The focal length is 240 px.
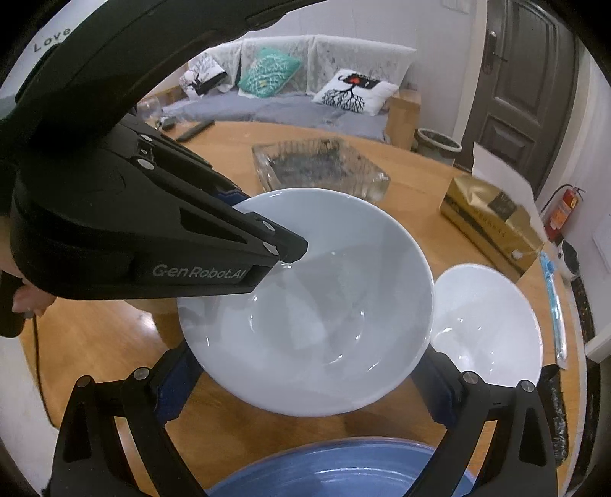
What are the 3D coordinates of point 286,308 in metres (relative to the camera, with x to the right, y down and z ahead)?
(-0.011, 0.031, 0.148)

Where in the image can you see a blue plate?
(344, 474)

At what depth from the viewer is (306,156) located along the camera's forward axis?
13.94 inches

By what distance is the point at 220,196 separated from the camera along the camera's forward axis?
0.124m

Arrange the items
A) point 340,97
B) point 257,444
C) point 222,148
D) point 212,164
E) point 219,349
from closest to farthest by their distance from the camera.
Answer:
1. point 219,349
2. point 257,444
3. point 212,164
4. point 222,148
5. point 340,97

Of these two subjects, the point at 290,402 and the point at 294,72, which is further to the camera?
the point at 294,72

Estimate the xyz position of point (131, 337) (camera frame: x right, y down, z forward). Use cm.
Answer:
(-16.3, 7.2, 16.9)

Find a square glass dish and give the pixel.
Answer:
(321, 168)

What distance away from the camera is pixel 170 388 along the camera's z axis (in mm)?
69

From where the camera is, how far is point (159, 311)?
0.186 metres

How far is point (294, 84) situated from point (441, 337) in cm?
166.5

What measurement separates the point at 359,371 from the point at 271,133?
0.513m

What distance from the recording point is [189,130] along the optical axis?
1.636 ft

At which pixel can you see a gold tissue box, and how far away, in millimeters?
[493,222], 219 millimeters

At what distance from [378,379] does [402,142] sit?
37.52 inches

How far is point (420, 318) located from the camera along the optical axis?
10.2 centimetres

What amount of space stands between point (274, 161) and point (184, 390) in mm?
331

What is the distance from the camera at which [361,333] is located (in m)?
0.135

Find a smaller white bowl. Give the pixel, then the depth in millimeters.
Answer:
(493, 329), 152 millimeters

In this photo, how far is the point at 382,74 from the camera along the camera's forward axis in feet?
3.374

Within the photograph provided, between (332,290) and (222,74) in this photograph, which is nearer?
(332,290)
